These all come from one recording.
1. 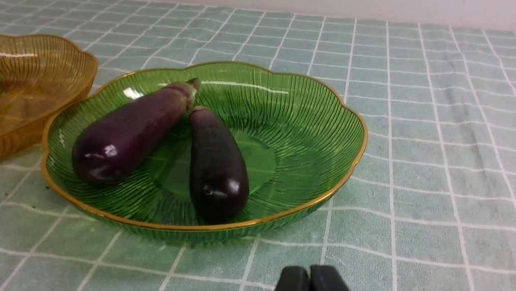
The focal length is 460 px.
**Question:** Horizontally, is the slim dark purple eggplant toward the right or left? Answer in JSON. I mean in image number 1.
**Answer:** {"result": "left"}

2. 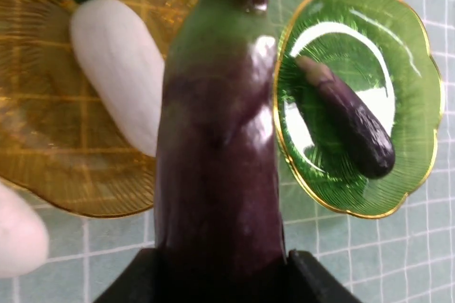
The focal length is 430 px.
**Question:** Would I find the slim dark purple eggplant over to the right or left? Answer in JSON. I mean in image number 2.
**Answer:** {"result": "right"}

